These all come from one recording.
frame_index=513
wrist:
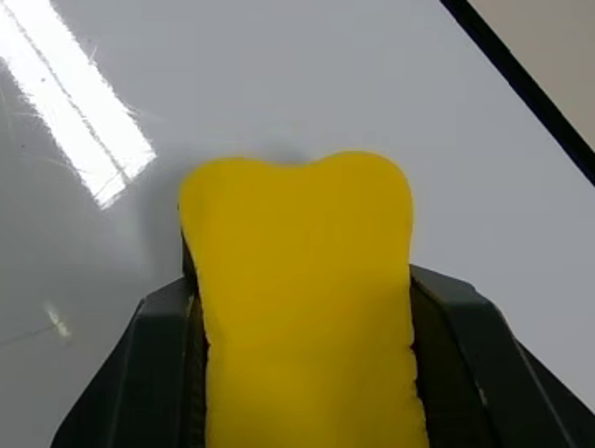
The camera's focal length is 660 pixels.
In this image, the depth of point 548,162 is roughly 4.8 inches.
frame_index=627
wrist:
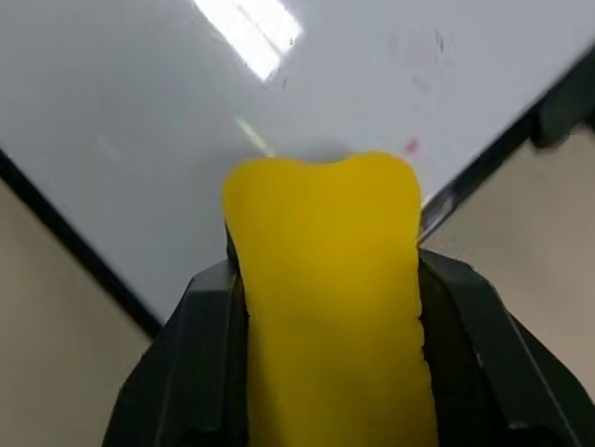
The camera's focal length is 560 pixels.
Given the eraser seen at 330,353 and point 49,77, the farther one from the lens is point 49,77.
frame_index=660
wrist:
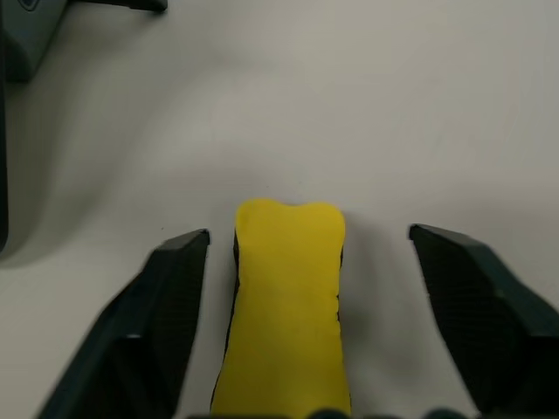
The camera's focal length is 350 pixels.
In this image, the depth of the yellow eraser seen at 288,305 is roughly 3.9 inches.
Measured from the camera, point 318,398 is 3.3 inches away.
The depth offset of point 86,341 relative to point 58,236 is -2.3 inches.
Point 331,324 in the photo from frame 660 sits 3.9 inches from the camera.
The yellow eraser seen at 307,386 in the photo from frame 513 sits 3.2 inches from the camera.
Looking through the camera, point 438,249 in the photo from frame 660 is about 3.5 inches away.
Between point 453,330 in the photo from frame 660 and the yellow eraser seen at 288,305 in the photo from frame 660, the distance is 1.7 inches.
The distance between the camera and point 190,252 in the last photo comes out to 3.4 inches.
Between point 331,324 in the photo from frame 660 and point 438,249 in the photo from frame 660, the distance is 1.4 inches.
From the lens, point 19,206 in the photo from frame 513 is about 4.2 inches away.
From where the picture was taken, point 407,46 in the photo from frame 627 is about 4.6 inches away.
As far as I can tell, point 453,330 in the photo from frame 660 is 3.1 inches from the camera.
